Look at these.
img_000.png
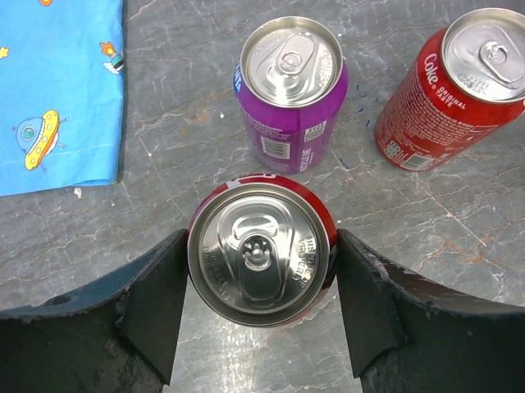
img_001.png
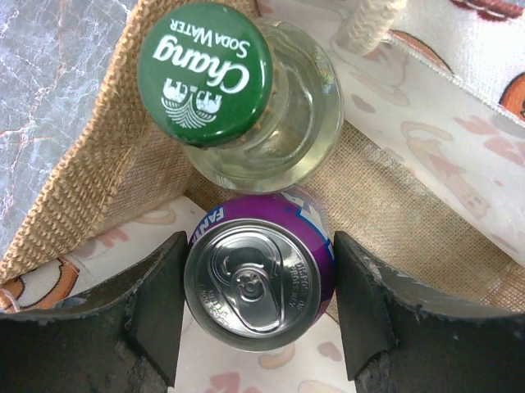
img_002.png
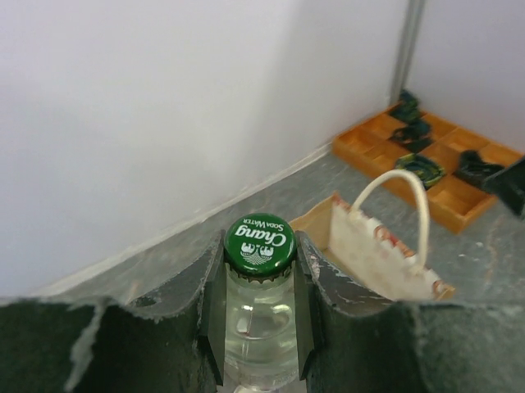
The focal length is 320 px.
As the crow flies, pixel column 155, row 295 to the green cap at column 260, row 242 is 1.9 inches.
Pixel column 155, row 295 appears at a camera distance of 3.0 inches.
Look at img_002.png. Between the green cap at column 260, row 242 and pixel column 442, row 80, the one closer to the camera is the green cap at column 260, row 242.
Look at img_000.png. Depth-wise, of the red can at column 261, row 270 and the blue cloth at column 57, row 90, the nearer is the red can.
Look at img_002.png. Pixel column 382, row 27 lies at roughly 27.7 inches from the camera.
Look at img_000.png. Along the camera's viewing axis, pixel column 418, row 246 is 10.0 inches out.
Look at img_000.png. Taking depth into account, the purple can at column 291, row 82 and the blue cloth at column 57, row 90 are 9.5 inches apart.
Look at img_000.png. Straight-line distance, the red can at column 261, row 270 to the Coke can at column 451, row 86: 5.4 inches.
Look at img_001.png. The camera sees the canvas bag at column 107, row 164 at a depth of 3.7 inches.
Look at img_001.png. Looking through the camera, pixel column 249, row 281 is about 4.5 inches away.
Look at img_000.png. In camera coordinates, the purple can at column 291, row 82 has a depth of 6.5 inches.
